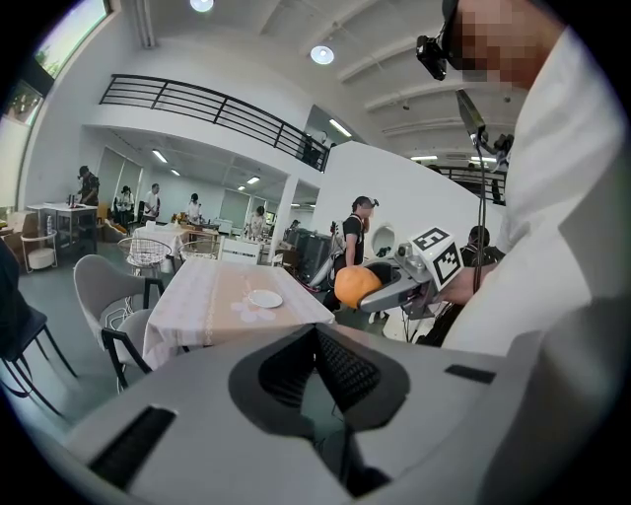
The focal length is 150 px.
Give me the range from the camera to the spot at pixel x=409, y=209. Roughly is fine. Write numbers in words. -> Two hundred twenty-two centimetres
Depth to the spot at pixel x=422, y=186, please. Roughly is fine. Write numbers in words. -> Two hundred six centimetres
At what distance from the camera does the spot at pixel x=263, y=126 appear? Roughly is fine. Write numbers in words. -> Two hundred seventy centimetres
Is the camera more than 60 centimetres away from the spot at pixel x=227, y=330? Answer yes or no. -> No
Please report the distance between the lens and the spot at pixel x=193, y=260. Roughly is fine. Write numbers in words. -> Seventy-eight centimetres
Along the viewing direction, how far away is the spot at pixel x=208, y=146? Roughly is fine. Write numbers in words. -> Two hundred twenty-eight centimetres
What's the straight distance from the spot at pixel x=208, y=146 over to the spot at pixel x=193, y=260? Roughly is fine. Write numbers in words. -> Three hundred four centimetres
Estimate the distance from the camera to the spot at pixel x=302, y=175. Roughly is fine. Write numbers in words. -> Three hundred sixty-six centimetres
